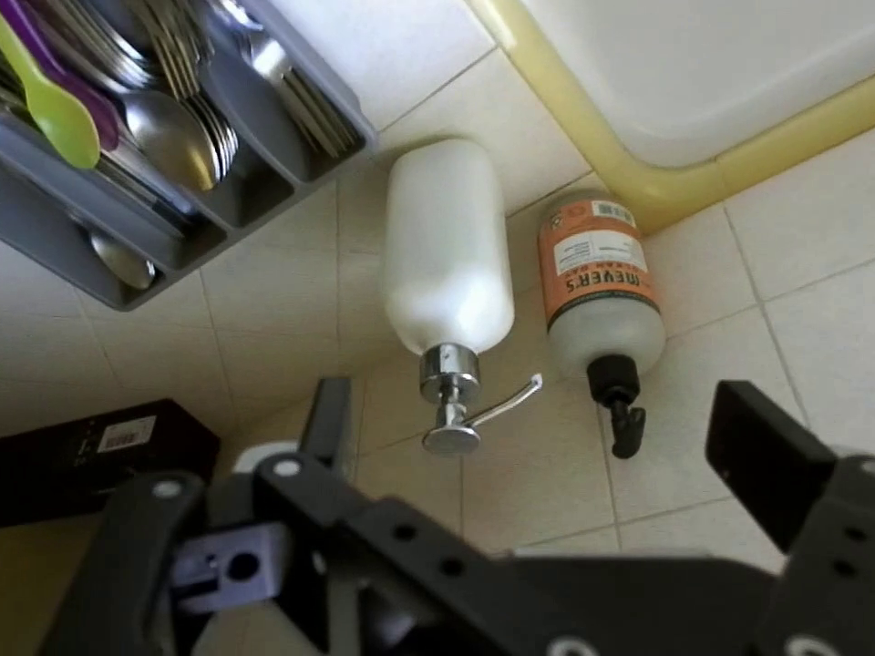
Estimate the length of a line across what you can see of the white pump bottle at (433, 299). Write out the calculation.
True span ≈ 6.9 cm
Endpoints: (385, 310), (511, 284)
Span in the image = sqrt((511 - 385)^2 + (310 - 284)^2) = 129 px
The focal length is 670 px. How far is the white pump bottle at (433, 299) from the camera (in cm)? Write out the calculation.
Distance = focal length * true span / span in the image = 670 * 6.9 / 129 = 35.8 cm
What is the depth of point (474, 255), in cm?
34.9
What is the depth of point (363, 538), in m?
0.089
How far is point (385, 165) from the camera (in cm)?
43.7
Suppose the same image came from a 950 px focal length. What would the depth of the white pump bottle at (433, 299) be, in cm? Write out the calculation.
Distance = focal length * true span / span in the image = 950 * 6.9 / 129 = 50.8 cm
